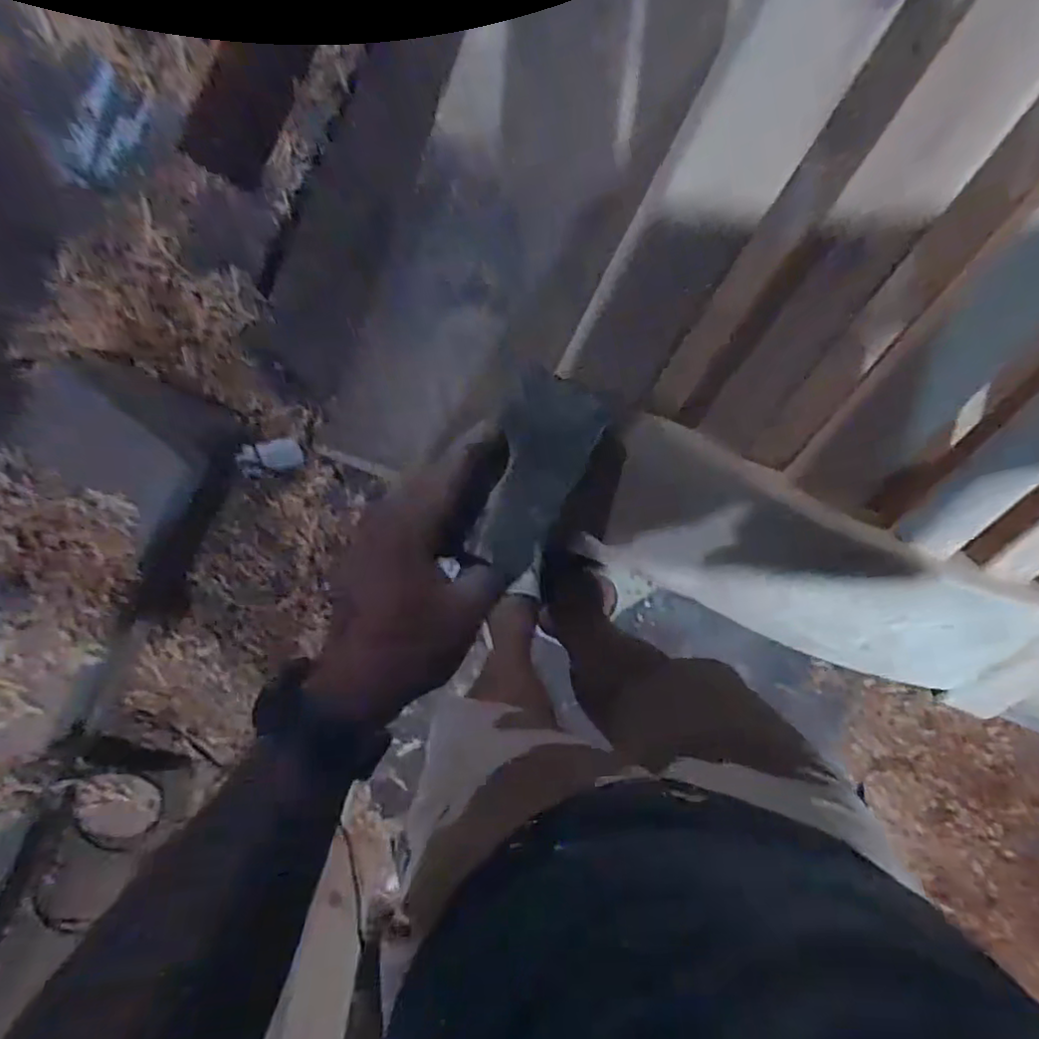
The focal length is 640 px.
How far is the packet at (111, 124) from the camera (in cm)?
109.2
